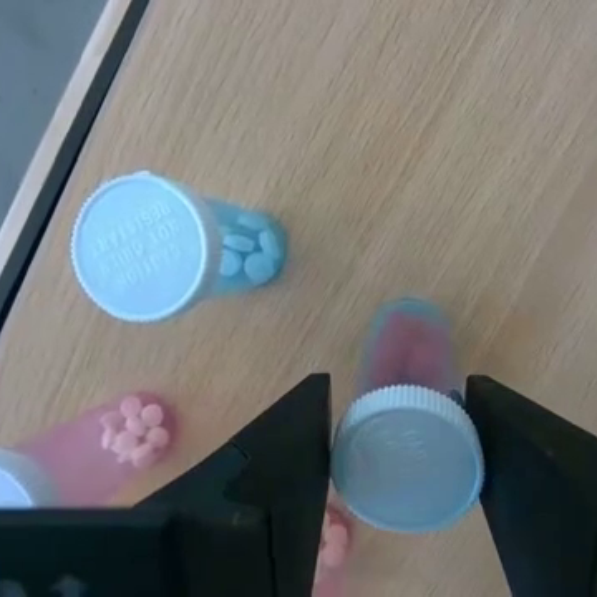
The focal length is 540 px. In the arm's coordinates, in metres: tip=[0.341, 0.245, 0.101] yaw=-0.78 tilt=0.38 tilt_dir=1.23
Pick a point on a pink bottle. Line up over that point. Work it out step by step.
Pink bottle: pixel (72, 465)
Where the gripper would land: (400, 397)
Gap right in the picture ≈ -0.074 m
Gap up in the picture ≈ -0.018 m
Picture right, in the arm's axes = (cos(yaw), sin(yaw)) = (cos(-0.78), sin(-0.78)) = (0.711, -0.703)
Picture up, in the arm's axes = (-sin(yaw), cos(yaw)) = (0.703, 0.711)
Move = gap right × picture right + gap up × picture up = -0.074 × (0.711, -0.703) + (-0.018) × (0.703, 0.711) = (-0.065, 0.039) m
Goal = tip + move = (0.341, 0.245) + (-0.065, 0.039) = (0.276, 0.284) m
Length of the move = √((-0.065)² + 0.039²) = 0.076 m
Lined up already (within 0.02 m)? 0.076 ≥ 0.02, so no
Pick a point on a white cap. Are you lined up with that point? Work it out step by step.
White cap: pixel (407, 450)
Where the gripper would land: (400, 397)
Gap right in the picture ≈ 0.004 m
Gap up in the picture ≈ -0.005 m
Picture right, in the arm's axes = (cos(yaw), sin(yaw)) = (cos(-0.78), sin(-0.78)) = (0.711, -0.703)
Picture up, in the arm's axes = (-sin(yaw), cos(yaw)) = (0.703, 0.711)
Move = gap right × picture right + gap up × picture up = 0.004 × (0.711, -0.703) + (-0.005) × (0.703, 0.711) = (-0.001, -0.006) m
Goal = tip + move = (0.341, 0.245) + (-0.001, -0.006) = (0.340, 0.239) m
Length of the move = √((-0.001)² + (-0.006)²) = 0.006 m
Lined up (within 0.02 m)? 0.006 < 0.02, so yes
